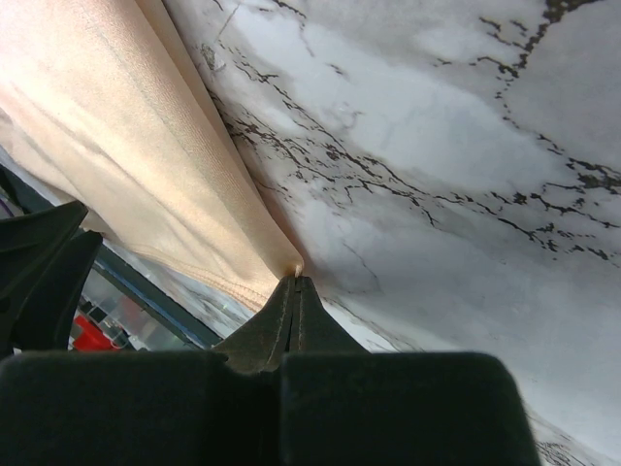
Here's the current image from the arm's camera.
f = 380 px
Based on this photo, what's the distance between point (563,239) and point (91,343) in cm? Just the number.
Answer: 118.5
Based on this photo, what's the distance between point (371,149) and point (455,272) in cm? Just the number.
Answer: 4.1
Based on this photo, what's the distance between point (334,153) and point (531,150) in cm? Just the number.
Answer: 4.5
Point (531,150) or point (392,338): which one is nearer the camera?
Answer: point (531,150)
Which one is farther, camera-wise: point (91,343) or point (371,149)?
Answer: point (91,343)
